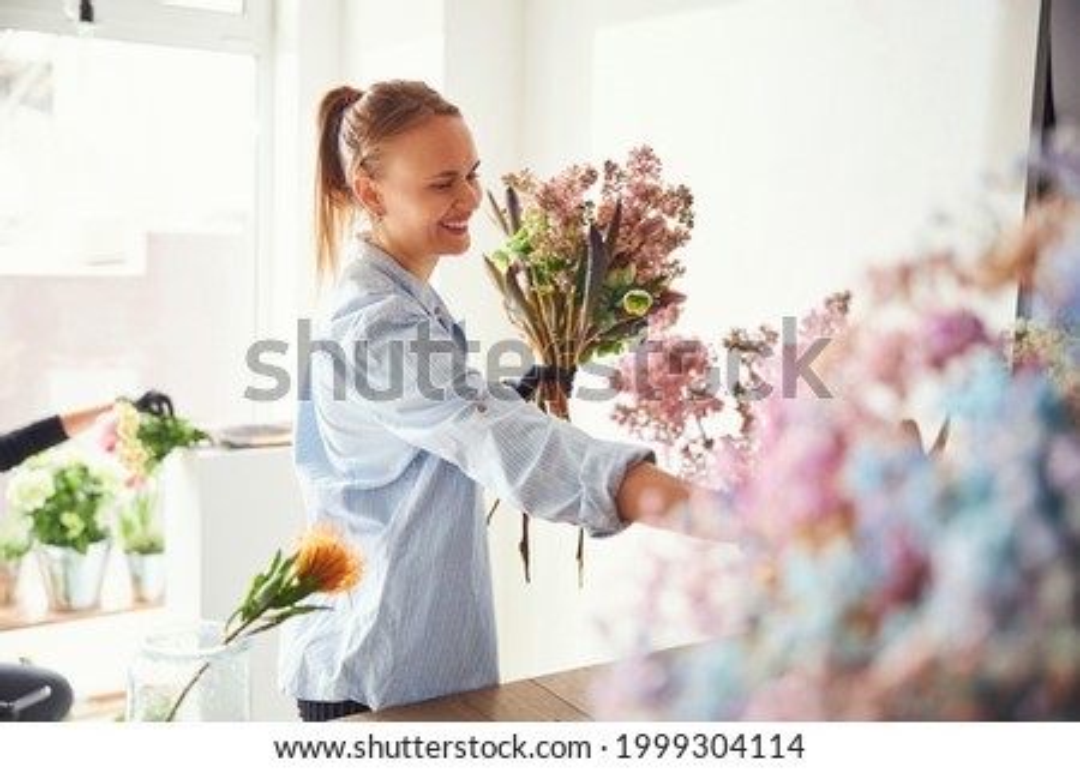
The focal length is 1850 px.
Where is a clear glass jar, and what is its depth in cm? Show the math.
Location: (190, 677)
Opposite edges: (128, 682), (250, 670)
Size in the image = sqrt((250 - 128)^2 + (682 - 670)^2) = 123 px
Actual size ≈ 14.4 cm
Depth = focal length * actual size / size in the image = 1850 * 14.4 / 123 = 216.6 cm
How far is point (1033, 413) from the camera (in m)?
1.45
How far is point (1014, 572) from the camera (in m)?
1.43
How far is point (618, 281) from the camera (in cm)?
254.0
